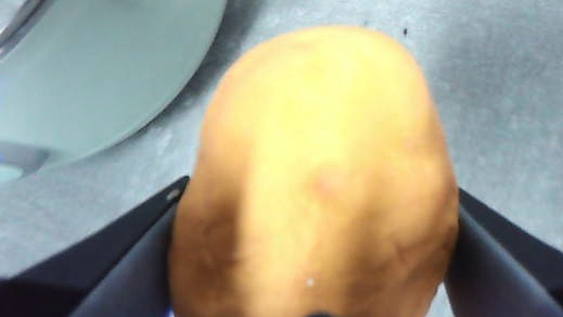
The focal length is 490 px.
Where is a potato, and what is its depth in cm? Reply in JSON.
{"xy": [315, 182], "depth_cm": 8.3}
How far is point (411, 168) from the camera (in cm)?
9.0
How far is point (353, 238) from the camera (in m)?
0.081
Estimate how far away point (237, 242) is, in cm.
8.4
